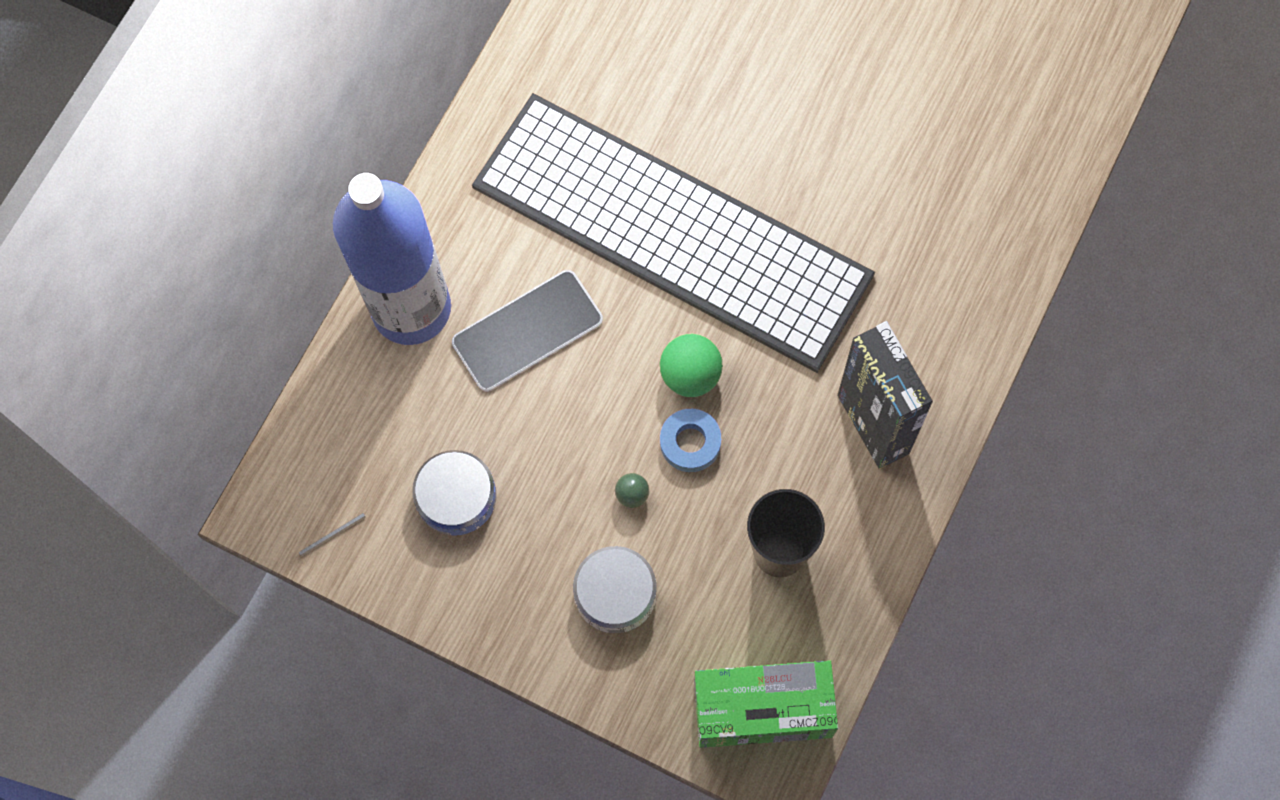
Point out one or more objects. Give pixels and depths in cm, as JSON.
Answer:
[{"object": "keyboard", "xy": [674, 231], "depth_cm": 199.8}, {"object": "cup", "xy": [784, 531], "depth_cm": 190.7}]

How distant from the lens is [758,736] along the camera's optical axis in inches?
70.53

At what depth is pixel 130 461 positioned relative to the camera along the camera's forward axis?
198.0cm

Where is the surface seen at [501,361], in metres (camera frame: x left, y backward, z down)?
(0.148, -1.965, -0.041)

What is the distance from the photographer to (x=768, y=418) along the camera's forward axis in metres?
1.95

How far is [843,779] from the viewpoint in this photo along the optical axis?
2.50m

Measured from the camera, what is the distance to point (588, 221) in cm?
200.3

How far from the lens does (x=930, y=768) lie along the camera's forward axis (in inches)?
98.51

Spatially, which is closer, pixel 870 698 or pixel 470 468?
pixel 470 468

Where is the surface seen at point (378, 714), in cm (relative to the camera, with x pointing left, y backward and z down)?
(36.1, -253.7, 43.5)

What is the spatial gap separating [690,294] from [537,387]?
0.19 m

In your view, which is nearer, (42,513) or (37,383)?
(37,383)

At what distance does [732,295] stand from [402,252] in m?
0.39

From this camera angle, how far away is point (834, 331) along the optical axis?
196.3 centimetres

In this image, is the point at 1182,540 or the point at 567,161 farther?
the point at 1182,540

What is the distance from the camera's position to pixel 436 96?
238.1 centimetres

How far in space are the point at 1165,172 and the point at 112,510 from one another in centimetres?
162.8

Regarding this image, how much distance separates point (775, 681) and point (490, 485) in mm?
357
